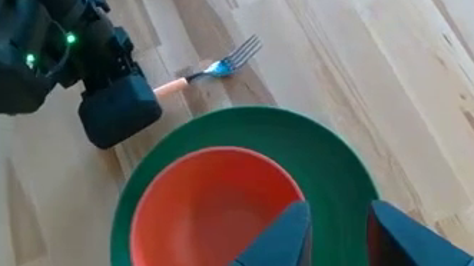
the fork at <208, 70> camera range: 52 cm
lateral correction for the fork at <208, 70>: left
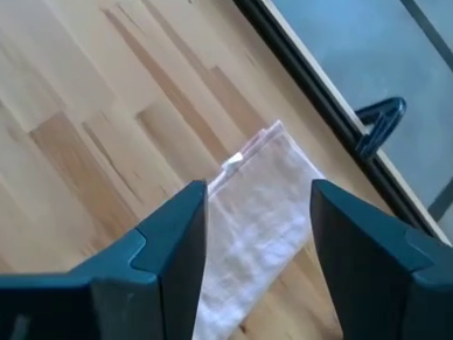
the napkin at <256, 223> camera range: 41 cm
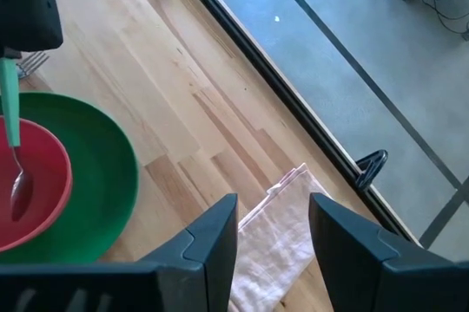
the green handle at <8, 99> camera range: 30 cm
